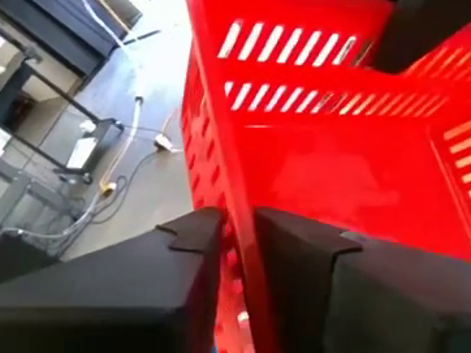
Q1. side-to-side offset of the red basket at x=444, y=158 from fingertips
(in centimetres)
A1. right by 11.1 cm

